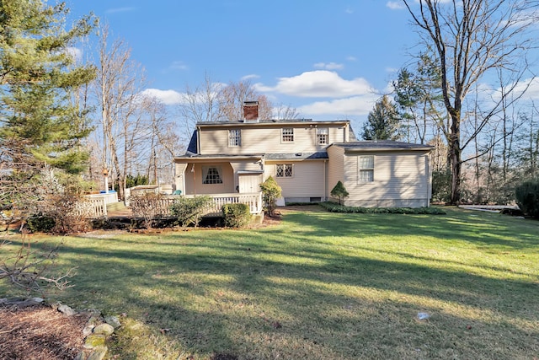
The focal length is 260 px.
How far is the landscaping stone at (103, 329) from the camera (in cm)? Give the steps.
Edges: (94, 328), (114, 331)
Actual span ≈ 21.9 cm
Apparent span = √((114 - 94)² + (331 - 328)²) = 20 px
Depth = focal length × actual span / apparent span = 260 × 21.9 / 20 = 284.7 cm
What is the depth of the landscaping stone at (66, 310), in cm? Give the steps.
Edges: (58, 306), (74, 314)
Actual span ≈ 23.3 cm
Apparent span = √((74 - 58)² + (314 - 306)²) = 18 px
Depth = focal length × actual span / apparent span = 260 × 23.3 / 18 = 336.6 cm
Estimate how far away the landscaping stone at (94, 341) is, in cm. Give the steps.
Edges: (84, 341), (105, 341)
Actual span ≈ 21.1 cm
Apparent span = 105 - 84 = 21 px
Depth = focal length × actual span / apparent span = 260 × 21.1 / 21 = 261.2 cm
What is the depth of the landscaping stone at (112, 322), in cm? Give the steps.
Edges: (105, 316), (120, 326)
Actual span ≈ 20.4 cm
Apparent span = √((120 - 105)² + (326 - 316)²) = 18 px
Depth = focal length × actual span / apparent span = 260 × 20.4 / 18 = 294.7 cm
